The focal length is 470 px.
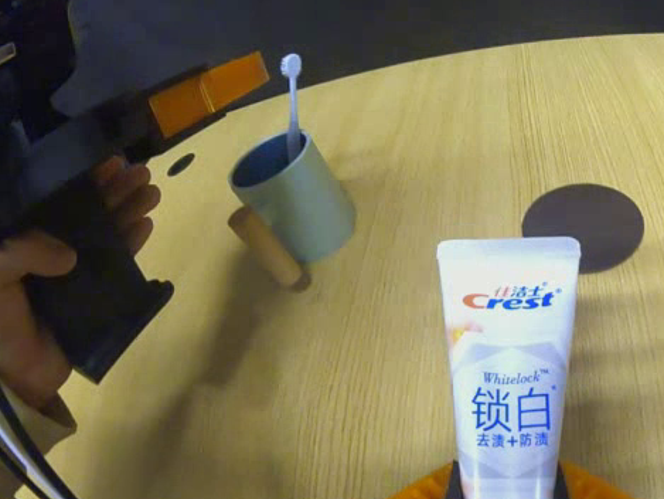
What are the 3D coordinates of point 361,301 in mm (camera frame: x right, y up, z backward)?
(21, -43, -338)

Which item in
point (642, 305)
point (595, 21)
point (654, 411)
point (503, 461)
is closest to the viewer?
point (503, 461)

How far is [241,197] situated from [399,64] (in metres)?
0.353

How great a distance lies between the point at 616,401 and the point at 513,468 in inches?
5.67

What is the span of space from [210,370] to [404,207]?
0.228 metres

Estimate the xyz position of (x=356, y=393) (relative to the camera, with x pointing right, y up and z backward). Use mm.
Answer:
(11, -106, -289)

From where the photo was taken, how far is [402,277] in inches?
13.17

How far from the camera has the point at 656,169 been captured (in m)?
0.285

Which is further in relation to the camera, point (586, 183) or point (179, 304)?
point (179, 304)

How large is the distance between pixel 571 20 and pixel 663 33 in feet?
0.414

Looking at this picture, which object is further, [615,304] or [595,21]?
[595,21]

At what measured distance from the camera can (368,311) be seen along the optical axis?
32.9 cm

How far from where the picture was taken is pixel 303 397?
1.005 feet

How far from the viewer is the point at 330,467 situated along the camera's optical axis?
0.858 feet

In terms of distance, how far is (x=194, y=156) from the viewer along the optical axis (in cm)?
69.9

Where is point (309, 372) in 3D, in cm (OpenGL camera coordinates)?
(-2.0, -9.7, -31.9)

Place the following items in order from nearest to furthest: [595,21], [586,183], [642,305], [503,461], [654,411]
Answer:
[503,461] < [654,411] < [642,305] < [586,183] < [595,21]

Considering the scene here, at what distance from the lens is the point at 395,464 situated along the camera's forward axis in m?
0.242

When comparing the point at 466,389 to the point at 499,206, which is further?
the point at 499,206

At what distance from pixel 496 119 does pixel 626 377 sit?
0.313 m

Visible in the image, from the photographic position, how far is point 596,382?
212 millimetres

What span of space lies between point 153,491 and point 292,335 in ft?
0.668

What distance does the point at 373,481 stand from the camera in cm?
24.2
